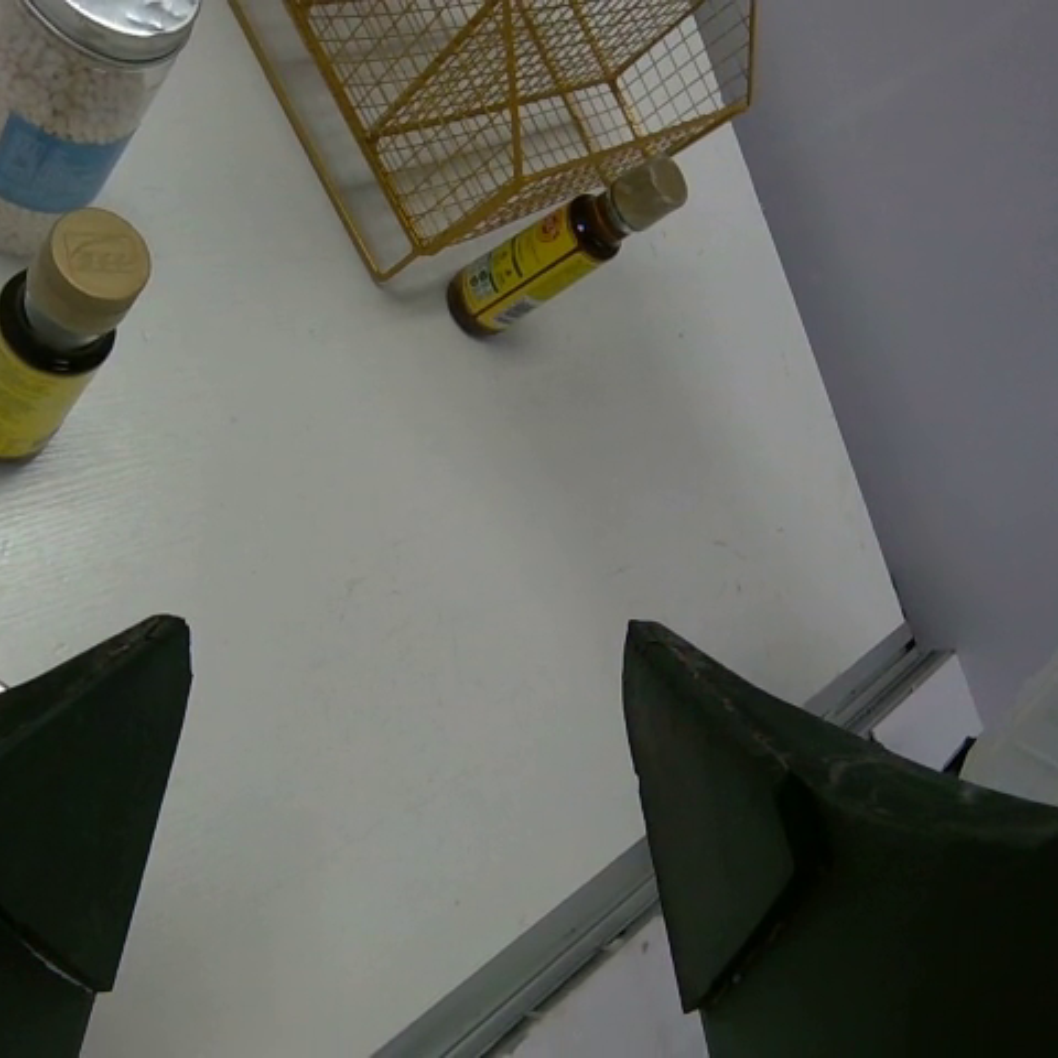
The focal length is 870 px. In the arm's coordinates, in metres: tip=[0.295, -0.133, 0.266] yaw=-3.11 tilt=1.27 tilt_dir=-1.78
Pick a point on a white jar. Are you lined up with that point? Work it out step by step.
White jar: at (60, 76)
Spot straight below the gripper: (42, 731)
Error right in the picture ≈ -0.051 m, after correcting for the viewing angle (in raw pixels, the point is right of the landing spot)
Error up in the picture ≈ 0.192 m
Picture right, in the arm's axes = (cos(yaw), sin(yaw)) = (cos(-3.11), sin(-3.11)) = (-1.000, -0.032)
Picture up, in the arm's axes = (-sin(yaw), cos(yaw)) = (0.032, -1.000)
Move = error right × picture right + error up × picture up = -0.051 × (-1.000, -0.032) + 0.192 × (0.032, -1.000) = (0.057, -0.190) m
Goal = tip + move = (0.295, -0.133) + (0.057, -0.190) = (0.352, -0.323) m
Length of the move = √(0.057² + (-0.190)²) = 0.198 m
Lined up (within 0.02 m)? 0.198 ≥ 0.02, so no
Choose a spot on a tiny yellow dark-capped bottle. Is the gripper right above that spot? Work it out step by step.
Tiny yellow dark-capped bottle: at (569, 241)
Spot straight below the gripper: (42, 731)
Error right in the picture ≈ 0.198 m
Error up in the picture ≈ 0.251 m
Picture right, in the arm's axes = (cos(yaw), sin(yaw)) = (cos(-3.11), sin(-3.11)) = (-1.000, -0.032)
Picture up, in the arm's axes = (-sin(yaw), cos(yaw)) = (0.032, -1.000)
Move = error right × picture right + error up × picture up = 0.198 × (-1.000, -0.032) + 0.251 × (0.032, -1.000) = (-0.190, -0.257) m
Goal = tip + move = (0.295, -0.133) + (-0.190, -0.257) = (0.105, -0.390) m
Length of the move = √((-0.190)² + (-0.257)²) = 0.320 m
Lined up (within 0.02 m)? 0.320 ≥ 0.02, so no
